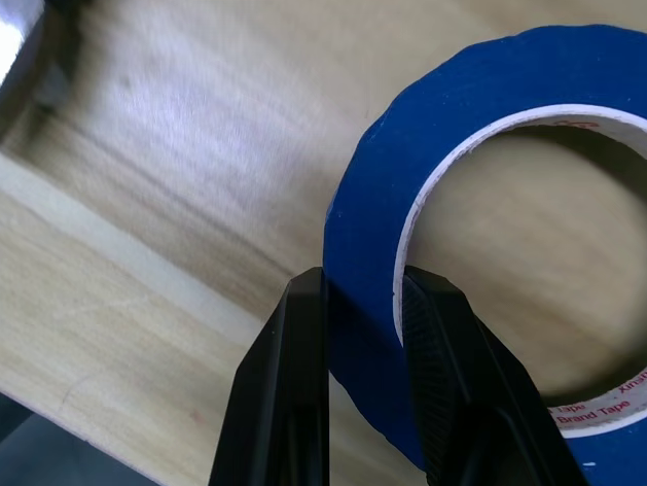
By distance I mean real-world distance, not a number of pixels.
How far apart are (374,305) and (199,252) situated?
5.4cm

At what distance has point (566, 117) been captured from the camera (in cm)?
9.7

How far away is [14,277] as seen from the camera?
4.56 inches

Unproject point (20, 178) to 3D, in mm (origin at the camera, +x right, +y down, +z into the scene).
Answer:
(-85, -18, 112)

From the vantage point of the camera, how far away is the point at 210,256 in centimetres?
11.7

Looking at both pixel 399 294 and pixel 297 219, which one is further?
pixel 297 219

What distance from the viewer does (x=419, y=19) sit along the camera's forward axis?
0.364 ft

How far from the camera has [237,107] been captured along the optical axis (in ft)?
0.371

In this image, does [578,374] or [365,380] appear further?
[578,374]

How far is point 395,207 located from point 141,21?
0.280 ft

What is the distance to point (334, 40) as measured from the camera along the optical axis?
0.360ft

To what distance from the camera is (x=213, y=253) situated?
0.384ft

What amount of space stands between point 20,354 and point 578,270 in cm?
16.5

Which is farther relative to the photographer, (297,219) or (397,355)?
(297,219)

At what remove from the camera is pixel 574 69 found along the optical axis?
3.62 inches

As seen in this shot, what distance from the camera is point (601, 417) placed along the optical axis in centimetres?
10.0

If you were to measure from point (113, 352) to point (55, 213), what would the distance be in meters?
0.044

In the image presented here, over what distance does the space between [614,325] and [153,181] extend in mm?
140

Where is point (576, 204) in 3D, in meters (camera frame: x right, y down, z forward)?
(0.072, -0.011, 0.114)

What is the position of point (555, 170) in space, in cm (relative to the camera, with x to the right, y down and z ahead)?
(6.6, -2.1, 11.5)
